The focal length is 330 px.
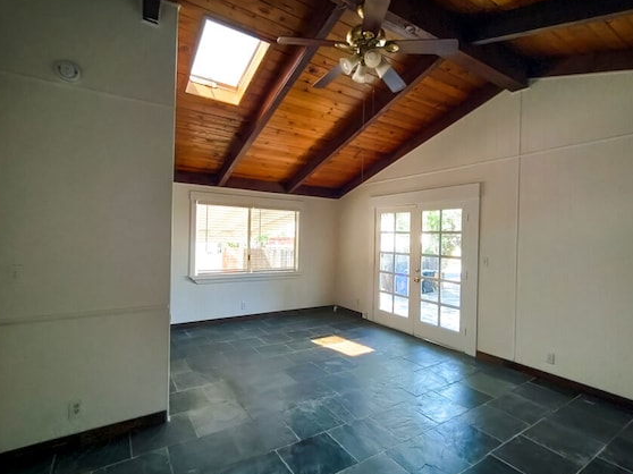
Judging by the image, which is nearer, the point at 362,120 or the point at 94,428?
the point at 94,428

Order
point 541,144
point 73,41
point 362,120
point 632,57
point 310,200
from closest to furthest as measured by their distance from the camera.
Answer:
point 73,41 → point 632,57 → point 541,144 → point 362,120 → point 310,200

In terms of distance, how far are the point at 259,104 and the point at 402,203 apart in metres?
2.60

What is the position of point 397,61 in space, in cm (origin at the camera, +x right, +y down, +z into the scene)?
(85, -182, 341)

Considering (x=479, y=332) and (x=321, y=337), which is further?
(x=321, y=337)

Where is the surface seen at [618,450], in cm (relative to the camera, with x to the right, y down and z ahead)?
(217, 153, 227)

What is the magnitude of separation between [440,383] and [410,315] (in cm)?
169

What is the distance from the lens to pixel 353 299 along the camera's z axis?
248 inches

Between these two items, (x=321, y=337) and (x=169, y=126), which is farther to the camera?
(x=321, y=337)

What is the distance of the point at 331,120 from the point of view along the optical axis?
435cm

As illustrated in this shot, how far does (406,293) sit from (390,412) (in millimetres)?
2502

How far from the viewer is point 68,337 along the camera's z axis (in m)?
2.37

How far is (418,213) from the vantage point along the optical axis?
491 cm

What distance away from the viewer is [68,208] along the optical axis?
2.36m

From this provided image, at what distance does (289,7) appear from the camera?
2.78 m

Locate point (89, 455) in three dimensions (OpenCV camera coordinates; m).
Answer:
(-1.52, 1.46, 2.30)

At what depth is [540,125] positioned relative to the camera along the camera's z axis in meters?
3.50

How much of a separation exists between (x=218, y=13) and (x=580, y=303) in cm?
426

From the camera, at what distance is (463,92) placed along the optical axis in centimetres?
407

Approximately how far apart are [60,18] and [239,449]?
318cm

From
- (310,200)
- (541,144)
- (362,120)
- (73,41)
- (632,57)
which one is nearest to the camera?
(73,41)

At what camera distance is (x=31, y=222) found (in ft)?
7.43

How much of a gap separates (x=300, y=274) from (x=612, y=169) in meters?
4.75
